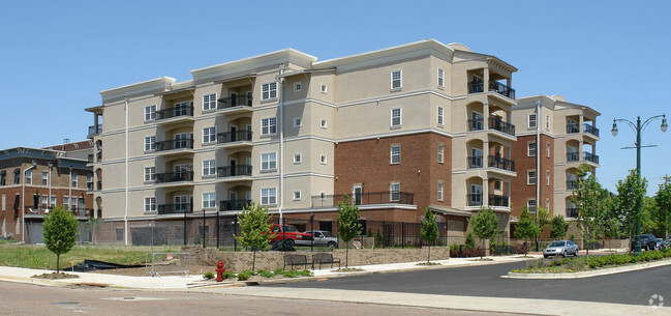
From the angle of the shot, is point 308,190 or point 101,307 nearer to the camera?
point 101,307

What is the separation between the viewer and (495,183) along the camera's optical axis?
214ft

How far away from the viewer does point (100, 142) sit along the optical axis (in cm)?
7669

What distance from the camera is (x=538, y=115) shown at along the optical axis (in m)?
68.5

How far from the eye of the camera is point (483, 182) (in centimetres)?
5688

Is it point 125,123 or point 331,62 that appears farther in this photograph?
point 125,123

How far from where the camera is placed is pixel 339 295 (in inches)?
867

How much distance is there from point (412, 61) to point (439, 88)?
10.7 feet

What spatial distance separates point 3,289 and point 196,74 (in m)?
43.2

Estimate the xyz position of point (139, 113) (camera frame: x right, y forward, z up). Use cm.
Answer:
(-2074, 7050, 469)

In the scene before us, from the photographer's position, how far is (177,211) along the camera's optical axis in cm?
6625

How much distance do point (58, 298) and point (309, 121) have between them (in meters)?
38.5

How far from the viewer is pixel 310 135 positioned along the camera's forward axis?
57.7 metres

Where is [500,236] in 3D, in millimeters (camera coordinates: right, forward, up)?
(14524, 58625, -6899)

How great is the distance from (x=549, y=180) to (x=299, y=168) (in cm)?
3241

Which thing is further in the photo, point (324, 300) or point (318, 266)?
point (318, 266)

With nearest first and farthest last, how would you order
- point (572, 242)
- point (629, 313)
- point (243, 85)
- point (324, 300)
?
point (629, 313) → point (324, 300) → point (572, 242) → point (243, 85)

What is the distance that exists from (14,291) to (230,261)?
11.1 m

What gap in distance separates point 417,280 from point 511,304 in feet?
35.4

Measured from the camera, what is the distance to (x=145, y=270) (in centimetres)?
3297

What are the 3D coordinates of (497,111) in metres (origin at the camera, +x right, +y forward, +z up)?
(15.83, 65.12, 4.54)

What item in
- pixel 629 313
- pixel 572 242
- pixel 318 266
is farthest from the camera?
pixel 572 242

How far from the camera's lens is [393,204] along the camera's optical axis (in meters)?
52.7
